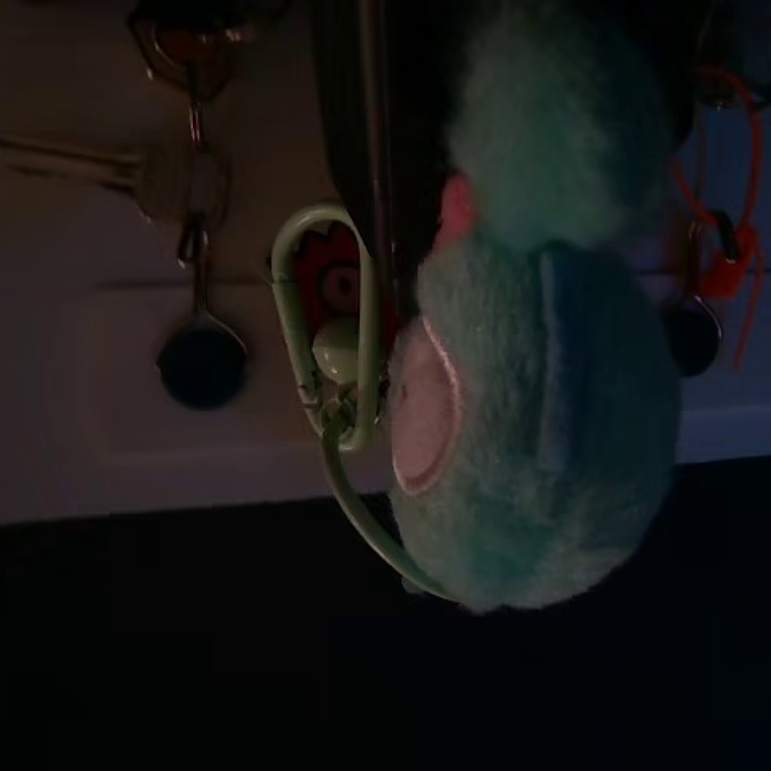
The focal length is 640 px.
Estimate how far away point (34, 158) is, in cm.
12.3
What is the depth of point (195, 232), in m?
0.133
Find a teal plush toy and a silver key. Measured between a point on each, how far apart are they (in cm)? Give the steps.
Teal plush toy: at (534, 397), depth ~ 5.9 cm
Silver key: at (172, 180), depth ~ 13.0 cm
Difference in the image plane ~ 7.6 cm
Depth difference = 13.0 - 5.9 = 7.1 cm
Straight-line distance = sqrt(difference in the image plane**2 + depth difference**2) = sqrt(7.6**2 + 7.1**2) = 10.4 cm
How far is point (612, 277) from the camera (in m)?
0.062
